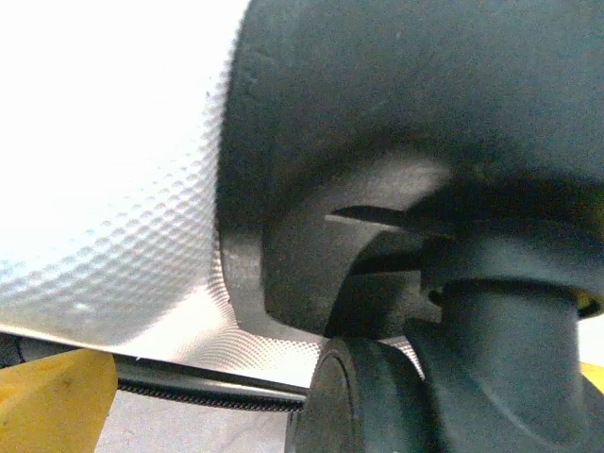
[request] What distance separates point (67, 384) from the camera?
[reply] 76 millimetres
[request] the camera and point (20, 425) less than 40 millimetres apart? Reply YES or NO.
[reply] NO
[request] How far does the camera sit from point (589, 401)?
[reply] 62 millimetres
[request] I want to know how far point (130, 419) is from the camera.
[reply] 225 millimetres
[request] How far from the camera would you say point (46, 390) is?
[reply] 70 millimetres
